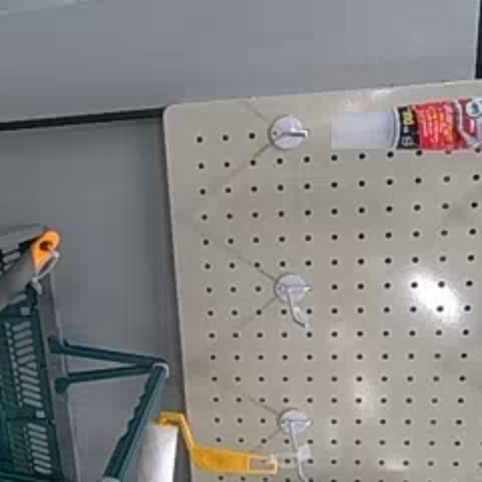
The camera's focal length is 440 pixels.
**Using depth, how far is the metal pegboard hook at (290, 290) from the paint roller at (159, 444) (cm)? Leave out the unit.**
22.6

